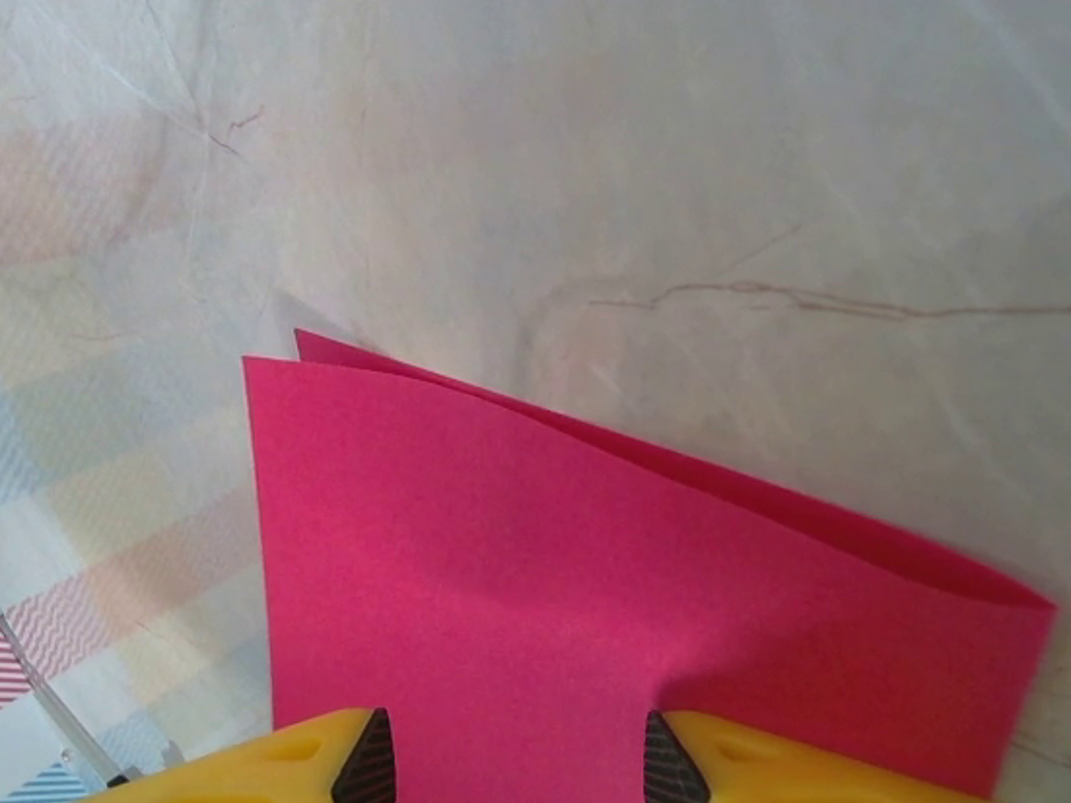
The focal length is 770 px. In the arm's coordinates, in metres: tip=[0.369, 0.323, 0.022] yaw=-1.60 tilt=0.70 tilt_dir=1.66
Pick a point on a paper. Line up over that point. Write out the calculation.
Paper: at (504, 572)
Spot straight below the gripper: (567, 701)
Gap right in the picture ≈ -0.010 m
Gap up in the picture ≈ 0.016 m
Picture right, in the arm's axes = (cos(yaw), sin(yaw)) = (cos(-1.60), sin(-1.60)) = (-0.029, -1.000)
Picture up, in the arm's axes = (-sin(yaw), cos(yaw)) = (1.000, -0.029)
Move = gap right × picture right + gap up × picture up = -0.010 × (-0.029, -1.000) + 0.016 × (1.000, -0.029) = (0.016, 0.010) m
Target = tip + move = (0.369, 0.323) + (0.016, 0.010) = (0.385, 0.333) m
Distance to move = √(0.016² + 0.010²) = 0.019 m
Lined up already (within 0.02 m)? 0.019 < 0.02, so yes
